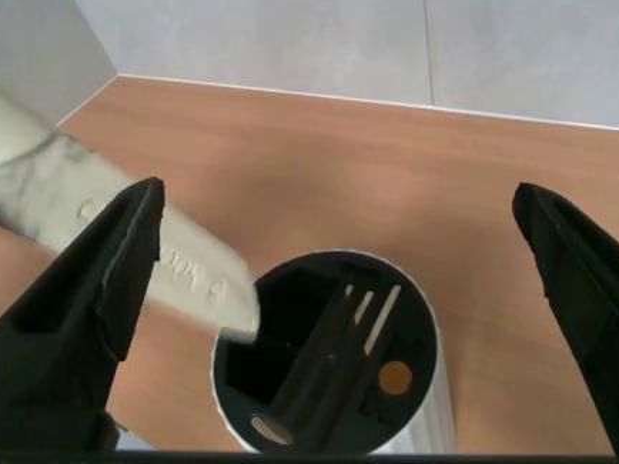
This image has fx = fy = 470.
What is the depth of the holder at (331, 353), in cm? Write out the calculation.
Actual size ≈ 14.2 cm
Edges: (214, 353), (437, 353)
Size in the image = 437 − 214 = 223 px
Depth = focal length × actual size / size in the image = 470 × 14.2 / 223 = 29.9 cm
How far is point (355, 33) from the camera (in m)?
0.733
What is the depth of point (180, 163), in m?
0.881
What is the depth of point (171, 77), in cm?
106.2
